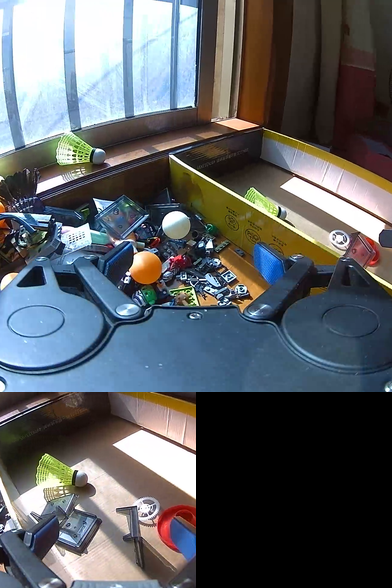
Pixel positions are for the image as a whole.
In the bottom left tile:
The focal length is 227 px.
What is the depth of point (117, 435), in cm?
50.5
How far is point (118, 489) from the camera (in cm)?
36.7
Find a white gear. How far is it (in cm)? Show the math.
Pixel: (148, 508)
Edge pixels: (137, 512), (159, 503)
Apparent size = √((159 − 137)² + (512 − 503)²) = 24 px
Actual size ≈ 3.3 cm
Depth = focal length × actual size / apparent size = 227 × 3.3 / 24 = 31.2 cm
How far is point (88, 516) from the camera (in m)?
0.317
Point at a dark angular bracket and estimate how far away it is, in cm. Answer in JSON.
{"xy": [134, 529], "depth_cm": 28.8}
